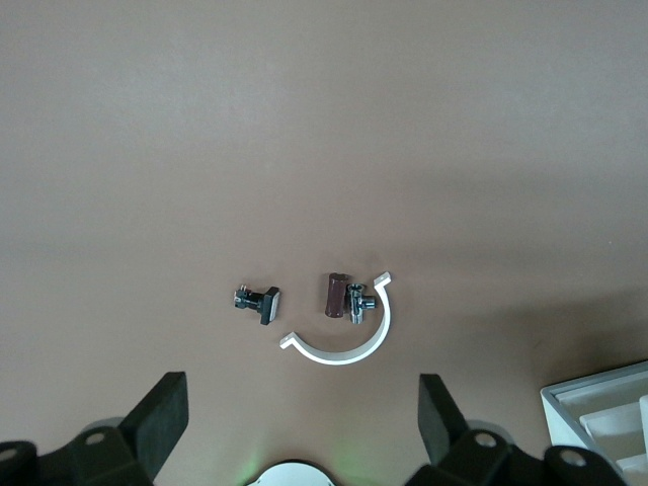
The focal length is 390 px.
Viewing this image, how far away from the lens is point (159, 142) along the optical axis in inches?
21.32

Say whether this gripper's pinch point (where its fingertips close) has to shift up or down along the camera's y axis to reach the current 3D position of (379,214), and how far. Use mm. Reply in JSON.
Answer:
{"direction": "up", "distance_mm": 110}

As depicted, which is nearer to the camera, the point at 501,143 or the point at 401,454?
the point at 501,143

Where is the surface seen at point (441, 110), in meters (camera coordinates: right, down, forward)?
(0.153, -0.182, 0.522)

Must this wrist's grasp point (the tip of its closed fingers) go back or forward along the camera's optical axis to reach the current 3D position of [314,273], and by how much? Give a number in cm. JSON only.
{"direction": "forward", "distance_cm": 42.6}

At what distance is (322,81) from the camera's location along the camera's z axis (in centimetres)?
51.5

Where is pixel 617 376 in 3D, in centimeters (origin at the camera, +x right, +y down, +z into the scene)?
(45.6, 20.3, 61.2)

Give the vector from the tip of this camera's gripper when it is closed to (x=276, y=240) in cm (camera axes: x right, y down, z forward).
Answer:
(-6.3, -7.2, 41.3)

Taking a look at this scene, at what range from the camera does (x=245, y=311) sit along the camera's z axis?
2.001 feet

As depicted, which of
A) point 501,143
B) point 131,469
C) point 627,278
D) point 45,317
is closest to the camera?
point 131,469

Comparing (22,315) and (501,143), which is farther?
(22,315)

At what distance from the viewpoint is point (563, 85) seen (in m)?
0.510

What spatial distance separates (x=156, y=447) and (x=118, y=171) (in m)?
0.521

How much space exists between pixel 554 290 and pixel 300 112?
1.498 feet

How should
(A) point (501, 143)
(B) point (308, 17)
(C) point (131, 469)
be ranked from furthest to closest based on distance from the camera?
(A) point (501, 143) → (B) point (308, 17) → (C) point (131, 469)

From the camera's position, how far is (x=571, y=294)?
1.940 feet

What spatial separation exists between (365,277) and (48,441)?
24.84 inches

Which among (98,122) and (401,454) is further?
(401,454)

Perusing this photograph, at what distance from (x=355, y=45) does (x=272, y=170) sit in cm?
19.6

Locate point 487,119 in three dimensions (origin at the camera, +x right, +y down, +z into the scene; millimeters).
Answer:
(215, -171, 524)

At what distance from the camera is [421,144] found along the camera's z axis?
1.755ft

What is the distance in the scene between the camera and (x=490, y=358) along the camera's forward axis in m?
0.624

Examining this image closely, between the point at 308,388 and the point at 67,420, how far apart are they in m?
0.425

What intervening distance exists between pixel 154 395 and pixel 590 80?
2.010 feet

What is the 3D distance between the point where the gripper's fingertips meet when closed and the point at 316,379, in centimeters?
50.1

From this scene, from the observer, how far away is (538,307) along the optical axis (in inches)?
23.55

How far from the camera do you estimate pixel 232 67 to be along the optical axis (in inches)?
20.18
